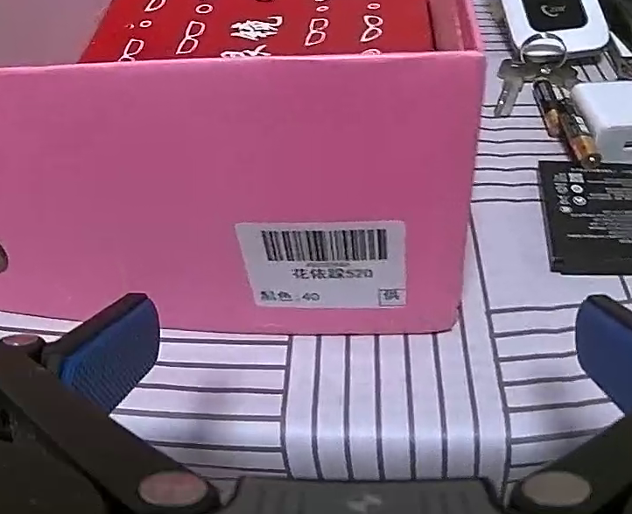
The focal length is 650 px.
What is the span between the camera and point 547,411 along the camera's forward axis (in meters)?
0.20

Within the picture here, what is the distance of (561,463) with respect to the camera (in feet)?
0.22

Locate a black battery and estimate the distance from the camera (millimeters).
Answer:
(602, 218), 252 millimeters

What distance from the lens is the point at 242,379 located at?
0.729 feet

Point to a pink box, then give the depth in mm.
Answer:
(213,212), 189 mm

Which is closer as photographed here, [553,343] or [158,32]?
[553,343]

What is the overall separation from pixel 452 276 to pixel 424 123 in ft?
0.20

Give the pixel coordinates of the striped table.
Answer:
[396, 396]

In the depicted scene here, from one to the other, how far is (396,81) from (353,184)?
0.04 meters

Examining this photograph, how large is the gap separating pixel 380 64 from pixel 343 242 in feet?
0.20

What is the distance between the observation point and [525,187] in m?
0.28

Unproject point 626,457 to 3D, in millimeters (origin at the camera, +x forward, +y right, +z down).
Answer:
(66, 34, 24)

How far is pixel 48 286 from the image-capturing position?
0.23 m

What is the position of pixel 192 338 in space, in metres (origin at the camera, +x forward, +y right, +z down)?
(0.235, -0.045, 0.030)

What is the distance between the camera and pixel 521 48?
0.34 m

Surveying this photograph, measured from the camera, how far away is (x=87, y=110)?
0.541 feet

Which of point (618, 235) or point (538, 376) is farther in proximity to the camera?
point (618, 235)

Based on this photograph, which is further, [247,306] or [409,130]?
[247,306]

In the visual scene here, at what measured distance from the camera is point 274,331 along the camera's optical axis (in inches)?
9.14

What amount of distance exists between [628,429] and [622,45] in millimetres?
334
